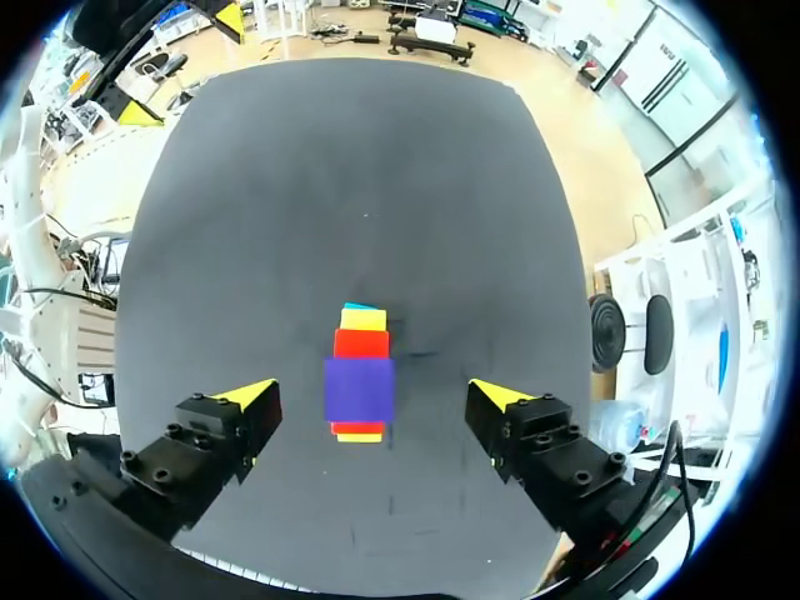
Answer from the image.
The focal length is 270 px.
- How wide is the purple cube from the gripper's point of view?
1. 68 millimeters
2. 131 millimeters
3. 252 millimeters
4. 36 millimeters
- 4
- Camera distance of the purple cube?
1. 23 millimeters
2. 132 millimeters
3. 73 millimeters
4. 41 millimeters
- 2
